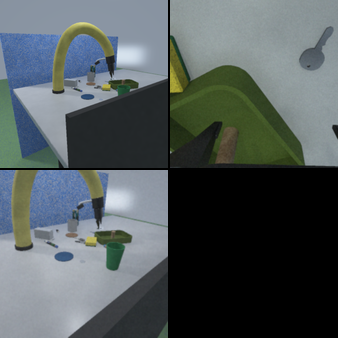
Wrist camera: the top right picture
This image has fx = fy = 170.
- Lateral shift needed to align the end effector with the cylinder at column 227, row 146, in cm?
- left: 6.4 cm
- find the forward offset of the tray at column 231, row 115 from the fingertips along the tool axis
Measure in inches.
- approximately 2.8 in
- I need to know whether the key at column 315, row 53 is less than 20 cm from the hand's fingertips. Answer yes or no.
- yes
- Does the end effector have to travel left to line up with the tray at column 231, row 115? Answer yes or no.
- yes
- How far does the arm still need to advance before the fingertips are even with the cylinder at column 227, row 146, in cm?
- approximately 4.4 cm
